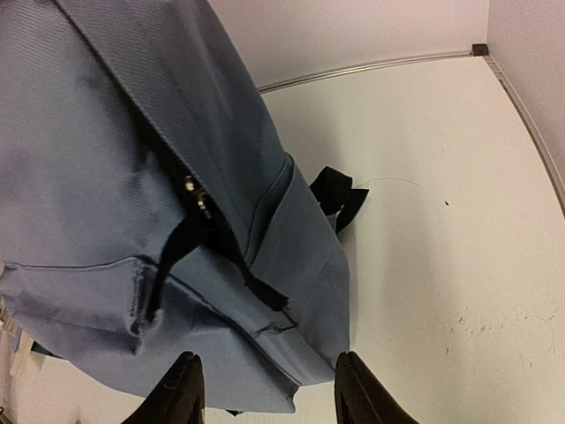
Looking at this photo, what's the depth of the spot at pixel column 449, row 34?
410 mm
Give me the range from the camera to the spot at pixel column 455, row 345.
241 mm
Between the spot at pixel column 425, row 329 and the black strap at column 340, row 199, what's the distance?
176 mm
